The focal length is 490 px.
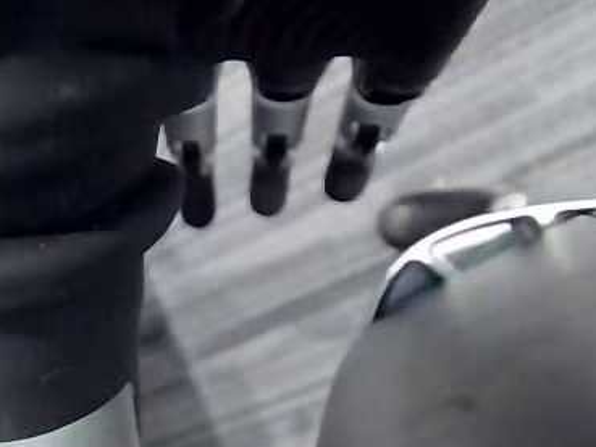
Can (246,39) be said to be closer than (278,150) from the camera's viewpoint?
Yes

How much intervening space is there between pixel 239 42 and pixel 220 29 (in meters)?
0.03

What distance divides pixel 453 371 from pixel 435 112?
0.47 meters

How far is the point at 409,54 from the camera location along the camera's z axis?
11.0 cm

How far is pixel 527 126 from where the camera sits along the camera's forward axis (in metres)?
0.53

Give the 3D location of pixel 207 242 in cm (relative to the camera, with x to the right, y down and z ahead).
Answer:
(-11.4, 2.4, 60.8)

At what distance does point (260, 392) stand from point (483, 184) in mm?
349

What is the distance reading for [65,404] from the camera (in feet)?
0.20

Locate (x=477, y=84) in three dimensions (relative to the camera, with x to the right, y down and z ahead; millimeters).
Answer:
(177, -137, 542)

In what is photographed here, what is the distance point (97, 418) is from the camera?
65mm

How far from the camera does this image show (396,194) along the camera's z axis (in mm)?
559

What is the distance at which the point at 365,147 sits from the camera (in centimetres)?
17.7

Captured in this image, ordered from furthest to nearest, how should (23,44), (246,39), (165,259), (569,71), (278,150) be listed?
(165,259), (569,71), (278,150), (246,39), (23,44)

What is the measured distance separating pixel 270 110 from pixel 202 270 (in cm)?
47.9

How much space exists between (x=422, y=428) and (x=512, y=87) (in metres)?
0.51

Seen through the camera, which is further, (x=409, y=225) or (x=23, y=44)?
(x=409, y=225)

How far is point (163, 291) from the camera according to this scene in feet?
2.04

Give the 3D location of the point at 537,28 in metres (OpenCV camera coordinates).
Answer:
(0.227, -0.186, 0.533)

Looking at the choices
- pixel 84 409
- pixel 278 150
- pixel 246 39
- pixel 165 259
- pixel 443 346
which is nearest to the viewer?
pixel 84 409

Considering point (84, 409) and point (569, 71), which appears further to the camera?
point (569, 71)

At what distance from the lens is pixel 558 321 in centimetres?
11.2

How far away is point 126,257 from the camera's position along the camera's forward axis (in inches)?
2.37
